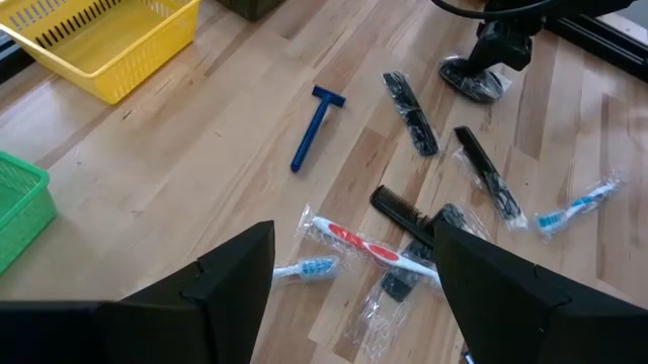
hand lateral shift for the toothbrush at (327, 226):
left: 0.009 meters
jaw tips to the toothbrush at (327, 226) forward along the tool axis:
0.184 meters
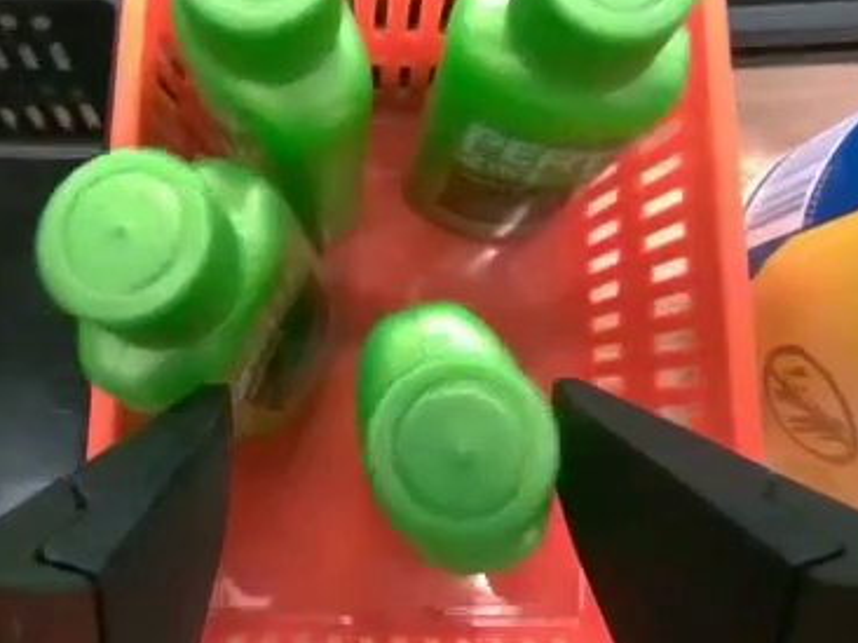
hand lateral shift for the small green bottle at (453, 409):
right: 0.003 meters
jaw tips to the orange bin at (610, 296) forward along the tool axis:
0.061 meters
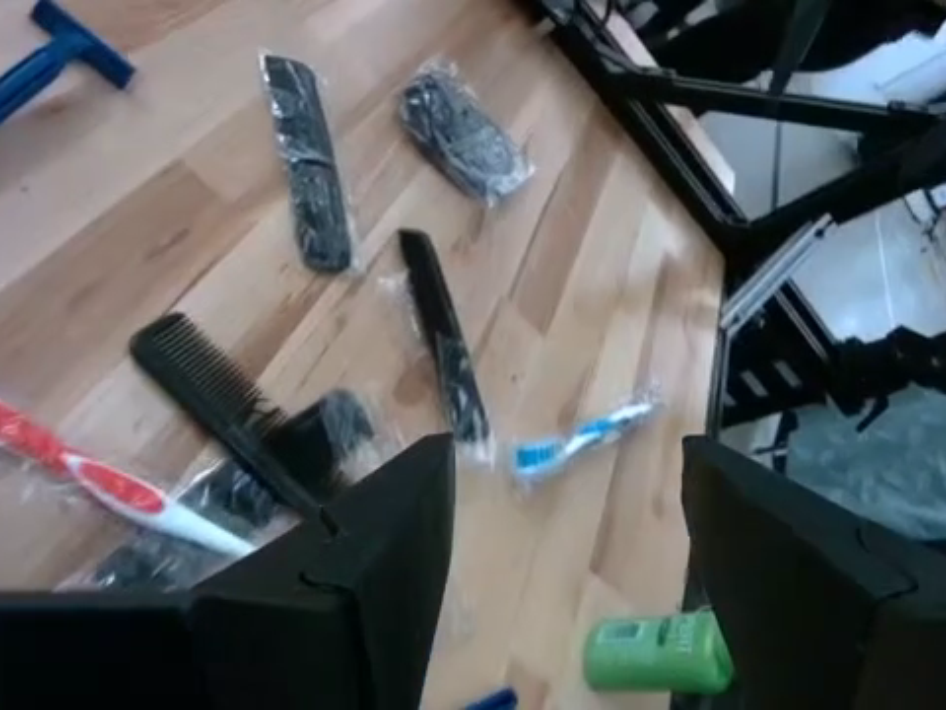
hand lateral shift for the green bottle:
right: 0.065 meters
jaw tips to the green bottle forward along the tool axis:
0.159 meters
